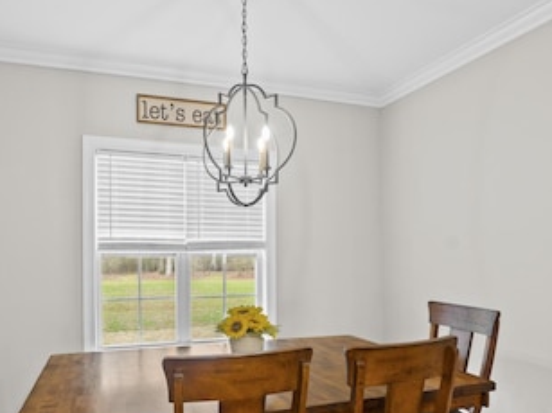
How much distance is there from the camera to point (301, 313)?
13.5ft

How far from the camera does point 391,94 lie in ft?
14.8

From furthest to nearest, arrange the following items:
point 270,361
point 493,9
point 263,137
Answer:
point 493,9, point 263,137, point 270,361

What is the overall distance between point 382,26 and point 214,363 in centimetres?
268

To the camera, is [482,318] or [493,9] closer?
[482,318]

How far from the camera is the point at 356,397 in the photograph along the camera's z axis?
5.25 ft

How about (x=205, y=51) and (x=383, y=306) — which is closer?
(x=205, y=51)

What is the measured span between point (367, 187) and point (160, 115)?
6.46 feet

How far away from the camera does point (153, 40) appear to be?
3.31 metres

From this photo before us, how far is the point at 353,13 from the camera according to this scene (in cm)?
315

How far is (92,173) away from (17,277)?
916 mm

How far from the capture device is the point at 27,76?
337 centimetres

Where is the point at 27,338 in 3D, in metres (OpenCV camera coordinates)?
(-1.75, 0.93, 3.17)

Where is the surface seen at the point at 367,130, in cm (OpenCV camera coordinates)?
(81, -68, 462)

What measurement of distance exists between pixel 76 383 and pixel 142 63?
8.16 ft

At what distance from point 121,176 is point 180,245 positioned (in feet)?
2.29

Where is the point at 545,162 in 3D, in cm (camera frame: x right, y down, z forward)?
(161, -25, 316)

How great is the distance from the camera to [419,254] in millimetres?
4090

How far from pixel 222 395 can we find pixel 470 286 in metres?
2.71

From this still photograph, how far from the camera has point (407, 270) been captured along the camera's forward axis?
13.8ft

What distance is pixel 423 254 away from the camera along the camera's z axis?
4055mm

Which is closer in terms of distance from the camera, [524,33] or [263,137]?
[263,137]

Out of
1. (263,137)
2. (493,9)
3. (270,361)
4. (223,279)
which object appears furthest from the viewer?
(223,279)
